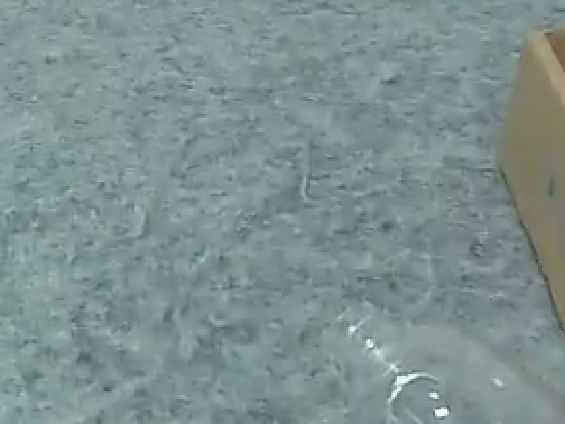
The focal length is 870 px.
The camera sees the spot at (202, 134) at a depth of 292 millimetres.
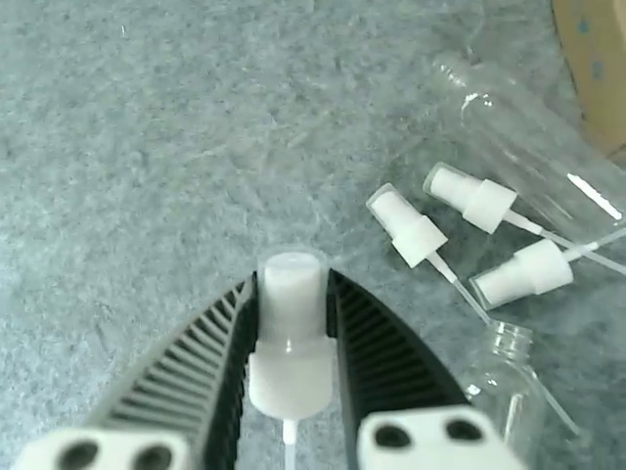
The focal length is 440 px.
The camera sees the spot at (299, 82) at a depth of 249 millimetres.
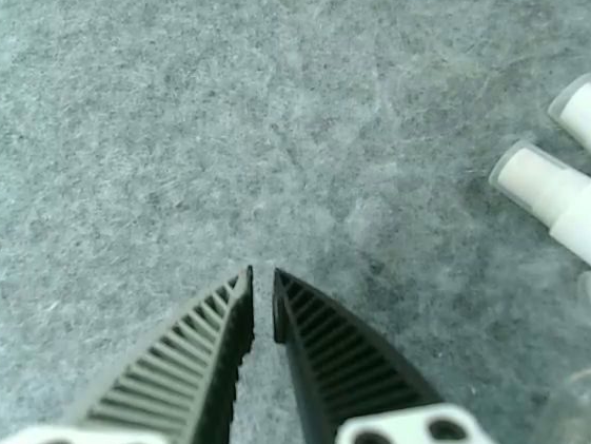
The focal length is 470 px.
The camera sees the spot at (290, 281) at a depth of 122 millimetres.
